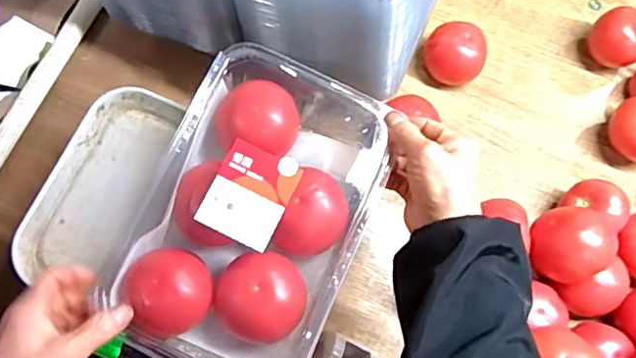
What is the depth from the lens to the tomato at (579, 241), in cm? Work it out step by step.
Edge pixels: (530, 245), (618, 245)
Physical span across the line of sight ≈ 8.8 cm
Span in pixels = 618 − 530 = 88 px
Focal length ≈ 550 px
Distance from the camera = focal length × physical span ÷ span in pixels = 550 × 8.8 ÷ 88 = 55.0 cm
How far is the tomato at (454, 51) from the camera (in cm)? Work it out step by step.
Edge pixels: (454, 21), (454, 88)
Physical span across the line of sight ≈ 8.1 cm
Span in pixels = 88 − 21 = 67 px
Distance from the camera = focal length × physical span ÷ span in pixels = 550 × 8.1 ÷ 67 = 66.5 cm
